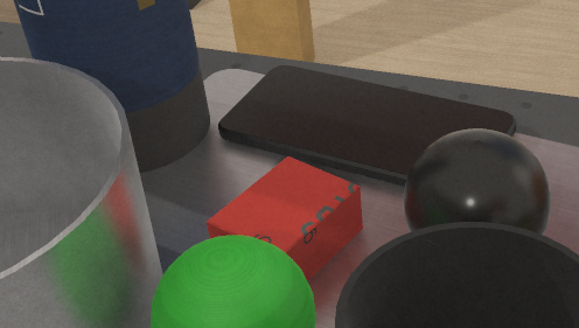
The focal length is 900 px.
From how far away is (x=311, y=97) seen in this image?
21.06 inches

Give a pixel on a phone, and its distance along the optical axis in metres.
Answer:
(349, 121), 0.511 metres

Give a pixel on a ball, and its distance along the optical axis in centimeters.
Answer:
(232,318), 33.3 centimeters

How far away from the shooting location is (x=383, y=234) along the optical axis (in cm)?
44.6

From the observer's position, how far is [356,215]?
44.0 centimetres

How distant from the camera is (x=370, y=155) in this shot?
484mm

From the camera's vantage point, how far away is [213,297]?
0.336 meters

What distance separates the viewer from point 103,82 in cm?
47.0

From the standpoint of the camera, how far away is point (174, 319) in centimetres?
34.1

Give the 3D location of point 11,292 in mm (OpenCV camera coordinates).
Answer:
(-95, 44, 313)

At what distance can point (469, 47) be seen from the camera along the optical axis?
7.364 feet
